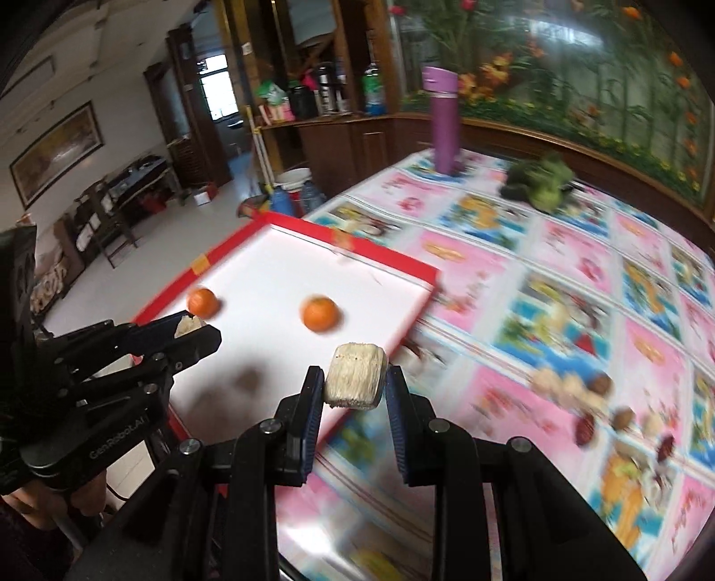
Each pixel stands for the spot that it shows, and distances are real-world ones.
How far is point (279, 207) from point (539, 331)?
1.660 meters

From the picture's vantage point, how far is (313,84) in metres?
1.356

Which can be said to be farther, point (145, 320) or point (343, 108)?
point (343, 108)

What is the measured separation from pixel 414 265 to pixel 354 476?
192 mm

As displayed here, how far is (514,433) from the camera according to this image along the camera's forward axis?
6.22 inches

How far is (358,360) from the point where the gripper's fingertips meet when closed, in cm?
1.8

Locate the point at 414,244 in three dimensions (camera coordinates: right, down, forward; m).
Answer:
(0.074, -0.070, 0.326)

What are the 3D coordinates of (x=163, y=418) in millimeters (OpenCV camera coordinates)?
(-80, 49, 88)

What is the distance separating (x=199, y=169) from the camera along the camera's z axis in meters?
2.971

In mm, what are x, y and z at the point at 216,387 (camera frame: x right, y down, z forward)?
(-120, 74, 210)

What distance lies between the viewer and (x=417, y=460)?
2.63 inches

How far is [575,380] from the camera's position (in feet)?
0.491

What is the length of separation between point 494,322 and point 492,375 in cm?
5.6

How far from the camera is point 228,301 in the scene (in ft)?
0.922

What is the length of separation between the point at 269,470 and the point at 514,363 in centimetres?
20.7

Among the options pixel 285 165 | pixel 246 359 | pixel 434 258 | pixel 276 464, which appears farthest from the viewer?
pixel 285 165

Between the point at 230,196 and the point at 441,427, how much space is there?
3186 mm

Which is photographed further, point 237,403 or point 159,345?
point 237,403

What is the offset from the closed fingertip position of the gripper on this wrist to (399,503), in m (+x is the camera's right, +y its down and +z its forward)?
(0.028, 0.092, 0.011)

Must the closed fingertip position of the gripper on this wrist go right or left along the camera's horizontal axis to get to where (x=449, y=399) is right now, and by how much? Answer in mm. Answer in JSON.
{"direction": "right", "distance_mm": 70}

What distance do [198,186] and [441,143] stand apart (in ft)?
12.948

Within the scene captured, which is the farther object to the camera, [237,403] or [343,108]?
[343,108]

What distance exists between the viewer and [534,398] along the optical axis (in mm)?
172

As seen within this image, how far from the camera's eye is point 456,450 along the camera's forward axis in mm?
65

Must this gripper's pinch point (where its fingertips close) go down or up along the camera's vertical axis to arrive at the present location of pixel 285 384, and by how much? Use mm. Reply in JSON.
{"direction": "down", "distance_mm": 29}

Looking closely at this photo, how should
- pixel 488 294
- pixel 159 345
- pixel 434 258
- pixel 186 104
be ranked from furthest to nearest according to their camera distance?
pixel 186 104 > pixel 434 258 > pixel 488 294 > pixel 159 345

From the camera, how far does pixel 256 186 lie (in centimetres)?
213.2
